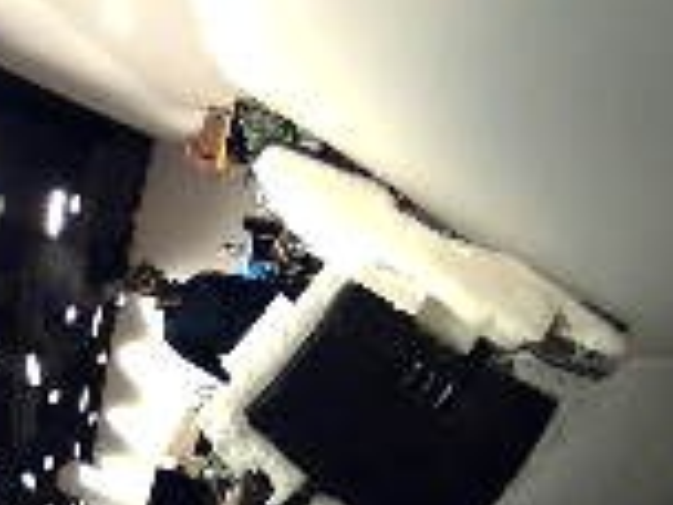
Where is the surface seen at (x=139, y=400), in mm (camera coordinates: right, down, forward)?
(-3214, 2866, 5405)

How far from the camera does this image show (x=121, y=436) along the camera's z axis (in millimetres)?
5459

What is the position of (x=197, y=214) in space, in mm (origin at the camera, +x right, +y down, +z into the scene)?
(-2161, -531, 5088)

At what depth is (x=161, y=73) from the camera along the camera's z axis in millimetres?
1647

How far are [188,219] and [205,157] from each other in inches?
126.31

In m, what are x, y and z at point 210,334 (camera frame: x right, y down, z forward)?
(-0.589, 0.426, 1.635)

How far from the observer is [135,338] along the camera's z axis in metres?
5.306

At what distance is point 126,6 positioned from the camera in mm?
878

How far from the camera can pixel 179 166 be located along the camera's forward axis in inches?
197.71

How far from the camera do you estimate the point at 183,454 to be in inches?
210.16

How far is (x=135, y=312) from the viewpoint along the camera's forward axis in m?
5.282

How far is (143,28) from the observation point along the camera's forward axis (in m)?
1.083

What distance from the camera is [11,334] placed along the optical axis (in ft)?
9.433
